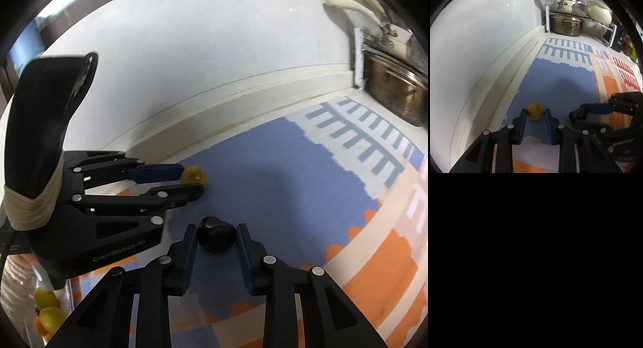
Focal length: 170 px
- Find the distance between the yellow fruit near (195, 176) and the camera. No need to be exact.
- 16 cm
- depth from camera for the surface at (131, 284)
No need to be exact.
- 6 cm
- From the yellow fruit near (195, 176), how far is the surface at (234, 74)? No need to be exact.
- 15 cm
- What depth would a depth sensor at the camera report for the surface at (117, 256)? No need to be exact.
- 7 cm
